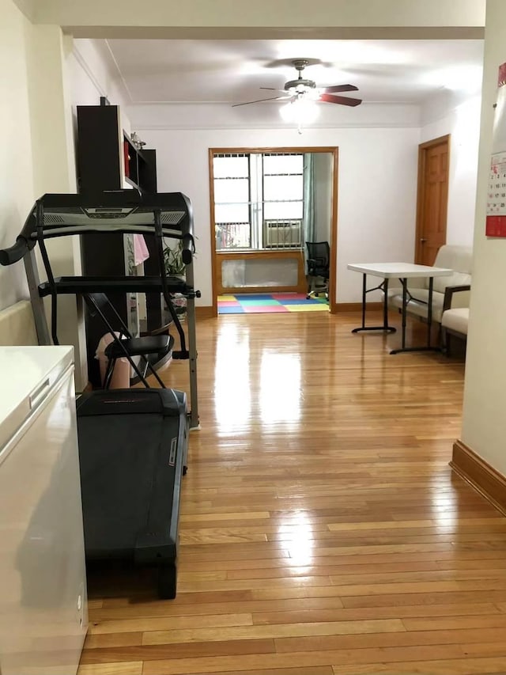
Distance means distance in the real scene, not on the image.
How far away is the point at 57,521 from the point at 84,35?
125 inches

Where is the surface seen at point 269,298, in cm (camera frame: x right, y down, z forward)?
(27, -65, 952)

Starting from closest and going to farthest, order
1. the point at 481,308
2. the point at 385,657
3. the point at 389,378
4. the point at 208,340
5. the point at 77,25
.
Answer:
the point at 385,657 → the point at 481,308 → the point at 77,25 → the point at 389,378 → the point at 208,340

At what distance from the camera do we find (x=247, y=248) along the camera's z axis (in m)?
10.3

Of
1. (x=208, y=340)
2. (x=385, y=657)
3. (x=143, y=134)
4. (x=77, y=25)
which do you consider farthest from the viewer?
(x=143, y=134)

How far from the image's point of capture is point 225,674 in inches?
62.3

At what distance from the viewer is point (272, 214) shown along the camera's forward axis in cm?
1020

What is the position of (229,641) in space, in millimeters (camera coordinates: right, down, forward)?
(-70, 916, 1707)

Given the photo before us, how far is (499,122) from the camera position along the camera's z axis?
241cm

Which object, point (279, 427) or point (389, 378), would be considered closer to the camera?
point (279, 427)

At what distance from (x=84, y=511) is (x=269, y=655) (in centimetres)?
81

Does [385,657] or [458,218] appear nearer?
[385,657]

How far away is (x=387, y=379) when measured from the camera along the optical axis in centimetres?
458

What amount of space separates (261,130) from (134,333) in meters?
4.08

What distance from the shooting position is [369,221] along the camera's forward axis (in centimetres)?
771

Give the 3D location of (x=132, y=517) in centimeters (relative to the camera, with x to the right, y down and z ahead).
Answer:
(-43, 64, 200)

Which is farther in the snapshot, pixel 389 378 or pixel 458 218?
pixel 458 218

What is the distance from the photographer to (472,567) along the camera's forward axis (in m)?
2.06

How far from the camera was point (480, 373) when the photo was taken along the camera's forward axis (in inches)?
106

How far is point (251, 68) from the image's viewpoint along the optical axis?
5543 millimetres

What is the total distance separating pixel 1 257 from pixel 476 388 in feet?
7.56

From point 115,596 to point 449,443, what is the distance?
2.08m

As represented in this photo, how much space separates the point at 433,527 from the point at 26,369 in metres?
1.81
